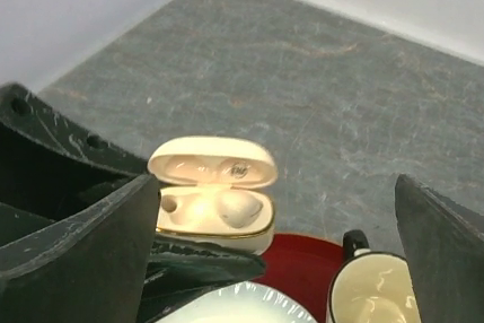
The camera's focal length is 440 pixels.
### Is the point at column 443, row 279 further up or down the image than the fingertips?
In the image, the point at column 443, row 279 appears further down.

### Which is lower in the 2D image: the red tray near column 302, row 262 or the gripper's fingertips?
The red tray near column 302, row 262 is lower in the 2D image.

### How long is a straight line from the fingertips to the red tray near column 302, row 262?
Right now, the red tray is 13 inches from the gripper tips.

